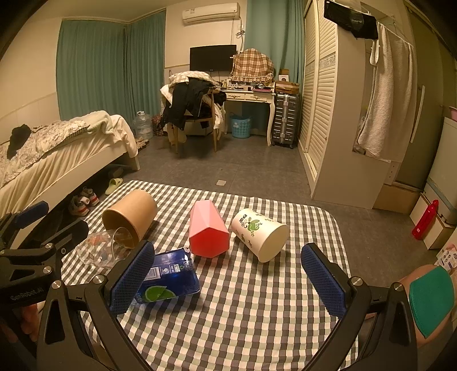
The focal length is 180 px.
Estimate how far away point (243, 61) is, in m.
2.003
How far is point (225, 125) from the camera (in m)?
2.600
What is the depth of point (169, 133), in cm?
200.7
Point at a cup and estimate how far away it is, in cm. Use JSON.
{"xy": [265, 236], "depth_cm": 24.5}
